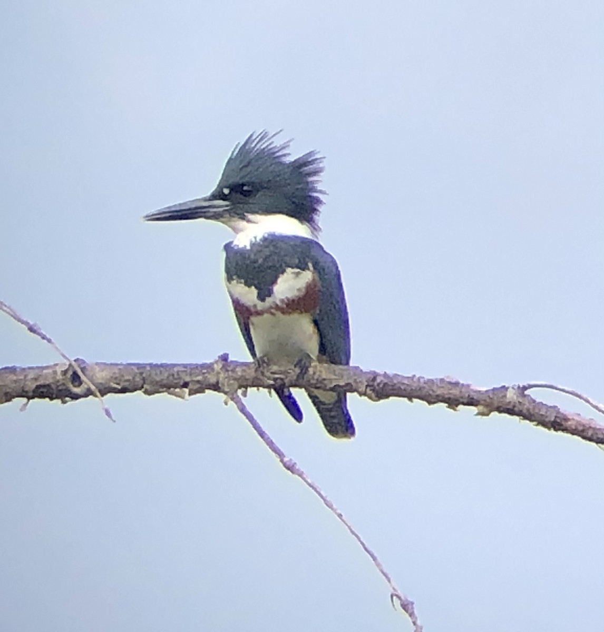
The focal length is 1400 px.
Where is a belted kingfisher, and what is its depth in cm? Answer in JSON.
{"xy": [278, 265], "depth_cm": 101.9}
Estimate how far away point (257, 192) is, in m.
1.07
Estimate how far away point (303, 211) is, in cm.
108.0
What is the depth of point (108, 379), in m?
0.85
